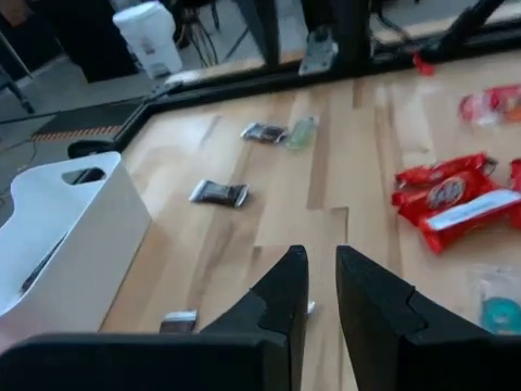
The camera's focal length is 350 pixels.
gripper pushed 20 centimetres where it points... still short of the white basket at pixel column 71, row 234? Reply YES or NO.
NO
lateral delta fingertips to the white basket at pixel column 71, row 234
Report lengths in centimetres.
left 18.4 centimetres
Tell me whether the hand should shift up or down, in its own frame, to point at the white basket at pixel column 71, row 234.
down
